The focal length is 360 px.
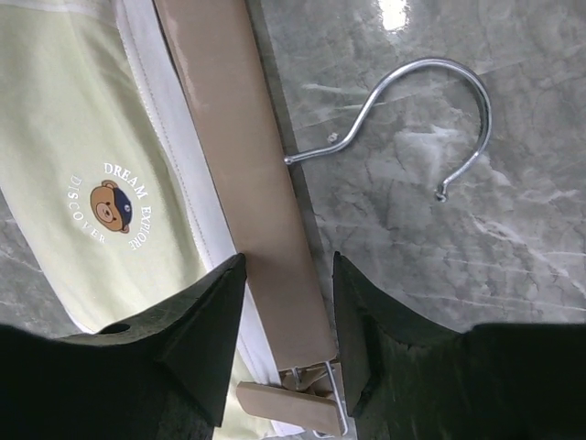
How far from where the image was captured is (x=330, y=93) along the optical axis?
5.36 inches

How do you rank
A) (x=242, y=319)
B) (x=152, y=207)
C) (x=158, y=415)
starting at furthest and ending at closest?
(x=242, y=319), (x=152, y=207), (x=158, y=415)

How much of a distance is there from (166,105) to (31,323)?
16.6 cm

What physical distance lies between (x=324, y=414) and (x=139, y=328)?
12.8 centimetres

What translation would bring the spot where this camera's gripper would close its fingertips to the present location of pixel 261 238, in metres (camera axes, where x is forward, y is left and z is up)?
(0.001, 0.011, 0.010)

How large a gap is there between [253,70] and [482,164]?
0.304 feet

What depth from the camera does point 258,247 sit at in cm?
15.2

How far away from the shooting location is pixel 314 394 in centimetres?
17.9

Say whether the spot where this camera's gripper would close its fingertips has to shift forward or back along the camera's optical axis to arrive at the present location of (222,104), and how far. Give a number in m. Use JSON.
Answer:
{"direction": "back", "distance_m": 0.019}

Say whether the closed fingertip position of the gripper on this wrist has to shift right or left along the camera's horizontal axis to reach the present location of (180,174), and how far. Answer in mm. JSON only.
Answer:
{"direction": "left", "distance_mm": 42}

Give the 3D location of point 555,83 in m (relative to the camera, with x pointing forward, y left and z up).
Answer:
(0.123, -0.088, 0.046)

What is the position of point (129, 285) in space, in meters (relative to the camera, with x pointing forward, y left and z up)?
(0.165, 0.079, -0.031)

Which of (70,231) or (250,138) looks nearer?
(250,138)

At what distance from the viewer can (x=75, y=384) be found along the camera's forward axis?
0.147 feet

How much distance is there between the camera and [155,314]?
8.4 centimetres

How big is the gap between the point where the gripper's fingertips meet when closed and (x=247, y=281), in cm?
2.2

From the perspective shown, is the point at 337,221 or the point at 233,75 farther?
the point at 337,221

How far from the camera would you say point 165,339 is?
6.7cm

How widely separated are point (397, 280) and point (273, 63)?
0.105 m

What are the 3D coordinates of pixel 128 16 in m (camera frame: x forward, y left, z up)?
(0.127, 0.061, 0.071)

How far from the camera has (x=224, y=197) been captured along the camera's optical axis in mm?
144

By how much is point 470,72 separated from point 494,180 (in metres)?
0.041

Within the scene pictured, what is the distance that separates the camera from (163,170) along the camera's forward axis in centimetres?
14.3

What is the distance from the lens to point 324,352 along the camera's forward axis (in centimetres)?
17.5

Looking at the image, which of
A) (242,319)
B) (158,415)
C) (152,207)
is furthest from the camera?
(242,319)

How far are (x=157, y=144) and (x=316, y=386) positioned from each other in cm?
13.6

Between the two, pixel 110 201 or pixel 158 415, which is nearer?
pixel 158 415
